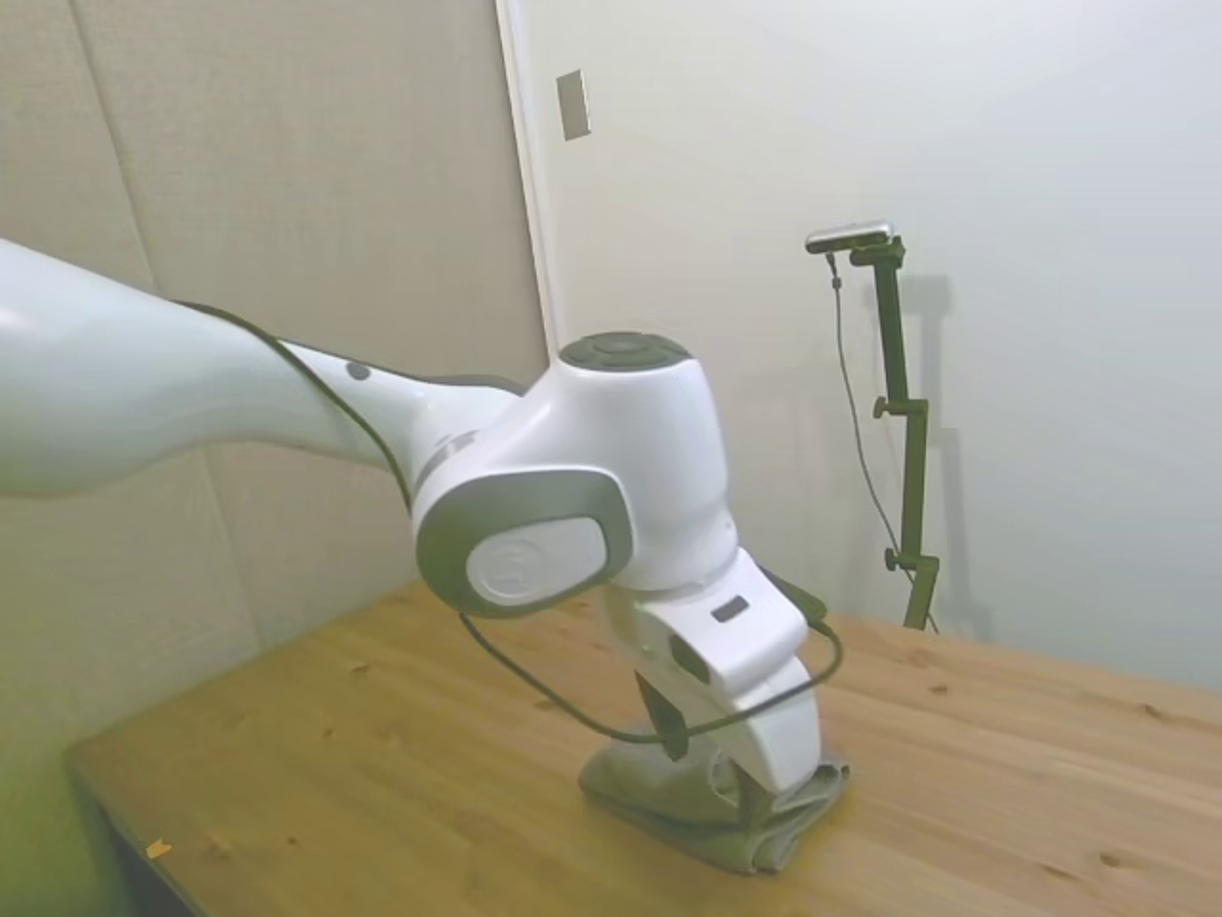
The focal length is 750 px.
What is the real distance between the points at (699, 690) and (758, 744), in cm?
5.9
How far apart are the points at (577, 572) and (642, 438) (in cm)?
7.5
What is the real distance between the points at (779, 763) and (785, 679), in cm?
4.6
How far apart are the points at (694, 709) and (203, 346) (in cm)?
35.2
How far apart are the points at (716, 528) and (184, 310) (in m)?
0.296
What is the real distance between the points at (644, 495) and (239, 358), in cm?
22.4
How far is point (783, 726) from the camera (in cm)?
40.7
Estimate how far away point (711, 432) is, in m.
0.394
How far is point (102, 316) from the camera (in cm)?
31.6
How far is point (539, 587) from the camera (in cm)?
38.1
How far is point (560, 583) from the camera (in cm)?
38.2
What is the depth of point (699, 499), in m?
0.398
